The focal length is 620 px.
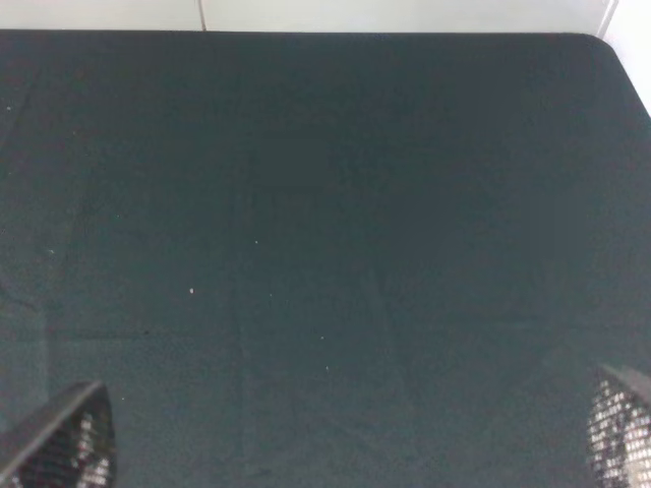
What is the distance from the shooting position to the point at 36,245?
0.455 meters

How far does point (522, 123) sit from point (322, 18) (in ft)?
0.756

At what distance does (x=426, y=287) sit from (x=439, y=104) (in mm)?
213

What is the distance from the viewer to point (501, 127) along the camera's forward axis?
56.1 cm

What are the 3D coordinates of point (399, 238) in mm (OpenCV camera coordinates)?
(55, -5, 473)

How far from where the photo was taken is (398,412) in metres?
0.384

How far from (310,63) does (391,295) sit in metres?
0.281

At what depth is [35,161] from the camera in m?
0.510

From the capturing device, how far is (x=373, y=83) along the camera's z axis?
0.595m

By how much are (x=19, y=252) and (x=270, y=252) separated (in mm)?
179

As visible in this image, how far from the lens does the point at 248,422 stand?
0.376m

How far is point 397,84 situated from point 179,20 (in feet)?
0.757

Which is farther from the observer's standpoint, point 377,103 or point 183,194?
point 377,103

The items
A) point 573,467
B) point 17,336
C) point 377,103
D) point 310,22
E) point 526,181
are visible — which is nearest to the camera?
point 573,467

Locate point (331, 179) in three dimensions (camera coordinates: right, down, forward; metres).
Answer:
(0.003, -0.054, 0.511)

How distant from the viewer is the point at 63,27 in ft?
2.057

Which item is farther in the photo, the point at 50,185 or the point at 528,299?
the point at 50,185

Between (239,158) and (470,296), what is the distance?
0.223 meters

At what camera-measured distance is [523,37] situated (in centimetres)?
65.5

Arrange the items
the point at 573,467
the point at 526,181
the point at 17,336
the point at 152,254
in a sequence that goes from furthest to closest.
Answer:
the point at 526,181
the point at 152,254
the point at 17,336
the point at 573,467

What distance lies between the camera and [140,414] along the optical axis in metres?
0.376

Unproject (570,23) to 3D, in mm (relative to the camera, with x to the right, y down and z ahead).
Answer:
(256, -234, 662)

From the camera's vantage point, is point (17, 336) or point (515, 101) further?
point (515, 101)
